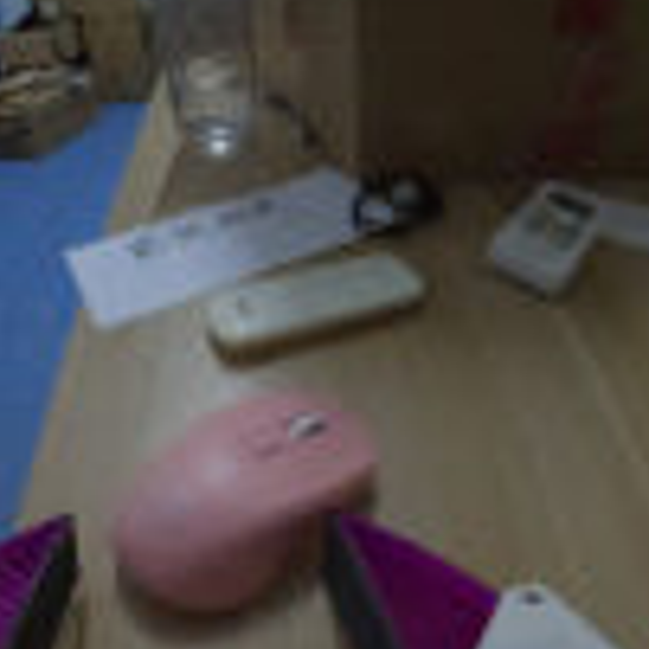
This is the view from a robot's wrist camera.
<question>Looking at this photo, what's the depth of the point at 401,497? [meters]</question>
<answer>0.227 m</answer>
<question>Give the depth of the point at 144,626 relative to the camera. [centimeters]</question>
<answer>17.6 cm</answer>
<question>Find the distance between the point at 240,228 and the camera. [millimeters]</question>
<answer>382 mm</answer>
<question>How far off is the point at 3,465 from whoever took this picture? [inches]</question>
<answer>40.9 in</answer>
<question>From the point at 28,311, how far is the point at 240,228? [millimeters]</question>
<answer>1305 mm</answer>
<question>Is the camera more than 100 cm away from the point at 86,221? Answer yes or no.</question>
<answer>Yes</answer>
